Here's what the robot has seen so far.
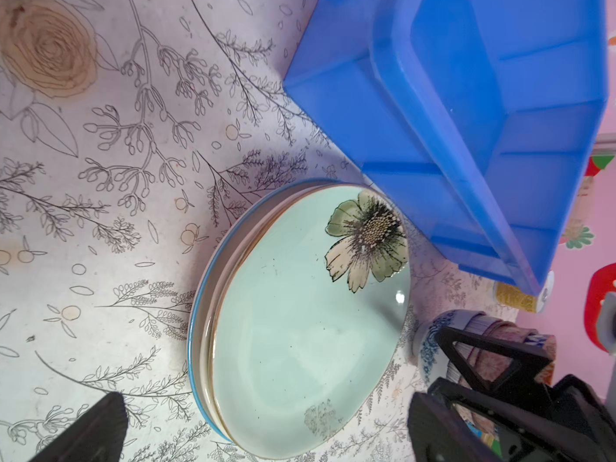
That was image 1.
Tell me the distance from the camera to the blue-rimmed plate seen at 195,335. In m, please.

0.166

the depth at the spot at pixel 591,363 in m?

0.666

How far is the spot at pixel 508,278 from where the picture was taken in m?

0.356

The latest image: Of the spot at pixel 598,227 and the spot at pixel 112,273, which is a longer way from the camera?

spot at pixel 598,227

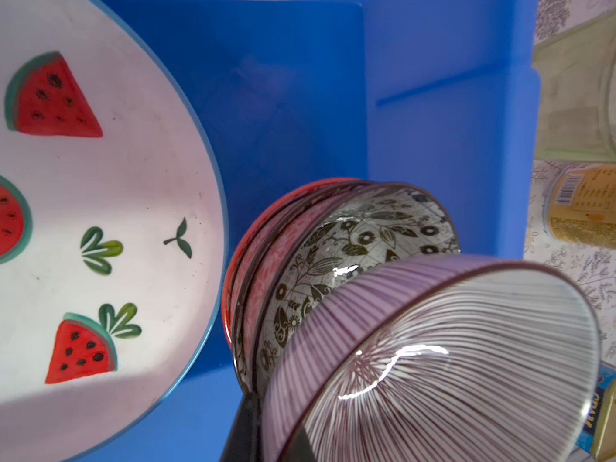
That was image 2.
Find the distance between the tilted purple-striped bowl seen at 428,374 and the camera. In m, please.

0.134

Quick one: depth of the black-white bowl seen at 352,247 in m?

0.169

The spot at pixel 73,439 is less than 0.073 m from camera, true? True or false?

false

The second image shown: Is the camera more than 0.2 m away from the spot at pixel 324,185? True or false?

false

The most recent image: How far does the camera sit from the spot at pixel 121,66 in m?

0.114

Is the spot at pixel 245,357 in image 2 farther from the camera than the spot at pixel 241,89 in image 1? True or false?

false

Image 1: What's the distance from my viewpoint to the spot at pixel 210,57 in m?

0.172

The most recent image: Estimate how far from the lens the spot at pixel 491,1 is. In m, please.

0.139

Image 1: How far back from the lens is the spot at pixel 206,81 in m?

0.172

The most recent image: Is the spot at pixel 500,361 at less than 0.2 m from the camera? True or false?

true

